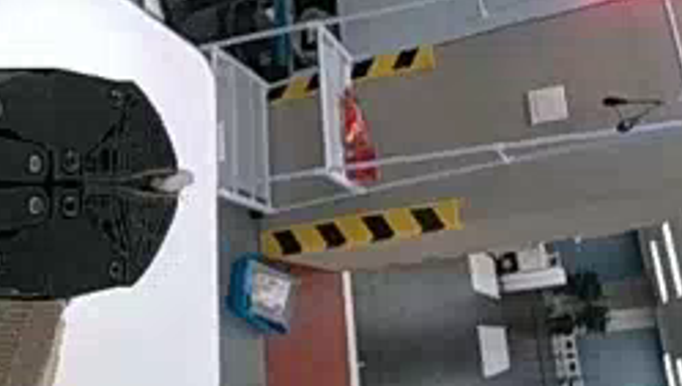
Now determine: point (510, 373) or point (346, 384), which is farther from the camera? -> Point (510, 373).
Now determine: point (653, 351) or point (497, 83), which is farther from the camera? -> Point (653, 351).
Now determine: point (362, 72) or point (499, 168), which is farther from the camera? -> Point (362, 72).
I'm wondering how far point (497, 83) is from point (499, 168). -> Approximately 0.32 metres.
how far apart point (362, 72) and point (510, 373) -> Approximately 6.91 metres.
Could you estimate how far point (412, 239) is from the camera? -> Approximately 2.25 metres.
need distance point (412, 239) to point (346, 384) -> Approximately 1.05 metres.
